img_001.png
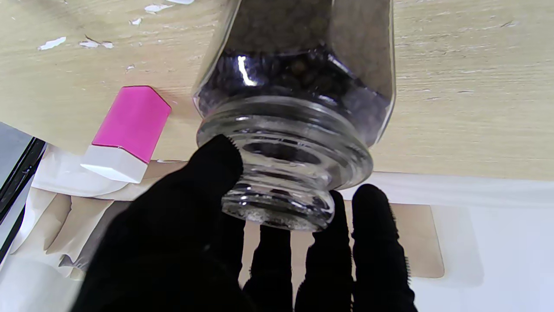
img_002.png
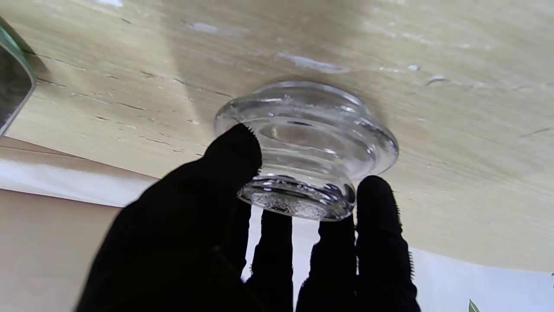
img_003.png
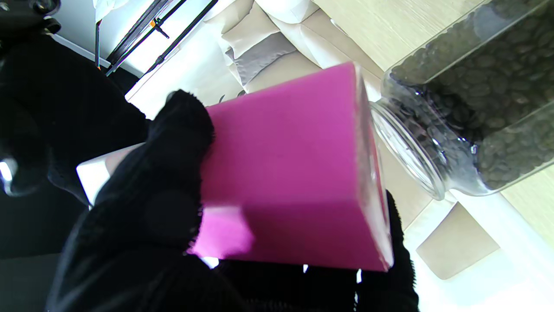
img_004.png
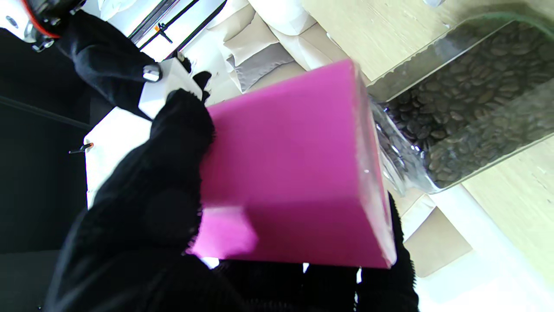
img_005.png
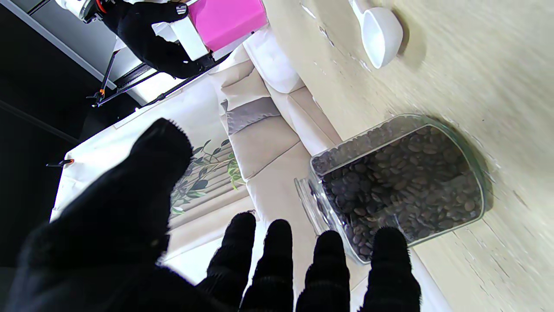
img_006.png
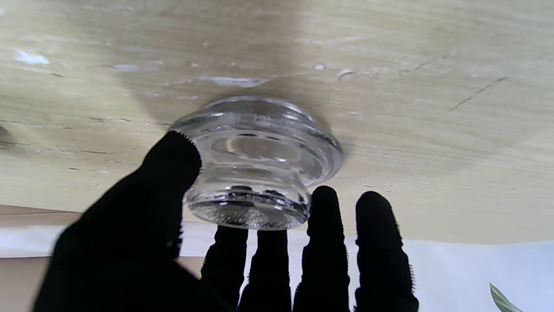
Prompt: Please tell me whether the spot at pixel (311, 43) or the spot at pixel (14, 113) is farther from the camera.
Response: Of the spot at pixel (311, 43) and the spot at pixel (14, 113), the one sitting further away is the spot at pixel (14, 113).

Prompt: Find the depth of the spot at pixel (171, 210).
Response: In this image, the depth of the spot at pixel (171, 210) is roughly 6.6 centimetres.

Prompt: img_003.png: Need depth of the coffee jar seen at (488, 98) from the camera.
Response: The coffee jar seen at (488, 98) has a depth from the camera of 13.3 centimetres.

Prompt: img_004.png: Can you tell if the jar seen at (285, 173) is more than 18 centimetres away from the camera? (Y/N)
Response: N

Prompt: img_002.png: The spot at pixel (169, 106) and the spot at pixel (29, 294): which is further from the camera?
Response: As for the spot at pixel (169, 106) and the spot at pixel (29, 294), the farther away is the spot at pixel (29, 294).

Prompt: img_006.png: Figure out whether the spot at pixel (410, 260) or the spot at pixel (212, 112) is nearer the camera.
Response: Comparing the spot at pixel (212, 112) with the spot at pixel (410, 260), the nearer to the camera is the spot at pixel (212, 112).

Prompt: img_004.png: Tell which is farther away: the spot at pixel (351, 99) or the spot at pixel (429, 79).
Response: Of the spot at pixel (351, 99) and the spot at pixel (429, 79), the one farther from the camera is the spot at pixel (429, 79).

